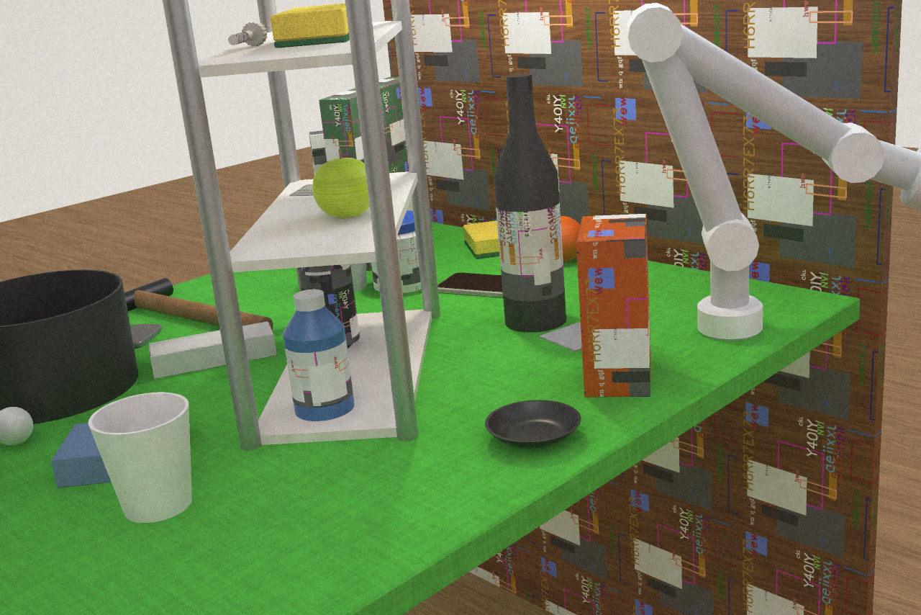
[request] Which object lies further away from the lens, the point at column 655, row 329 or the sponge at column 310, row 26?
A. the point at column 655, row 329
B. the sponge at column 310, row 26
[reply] A
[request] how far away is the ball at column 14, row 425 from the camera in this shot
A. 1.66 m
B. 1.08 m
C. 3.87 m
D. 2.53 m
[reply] B
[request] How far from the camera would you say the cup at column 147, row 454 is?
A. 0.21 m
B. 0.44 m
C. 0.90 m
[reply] C
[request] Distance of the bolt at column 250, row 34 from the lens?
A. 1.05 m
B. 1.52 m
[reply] A
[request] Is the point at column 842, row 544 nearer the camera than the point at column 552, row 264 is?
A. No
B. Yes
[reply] A
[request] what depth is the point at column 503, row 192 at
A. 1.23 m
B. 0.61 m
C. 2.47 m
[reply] A
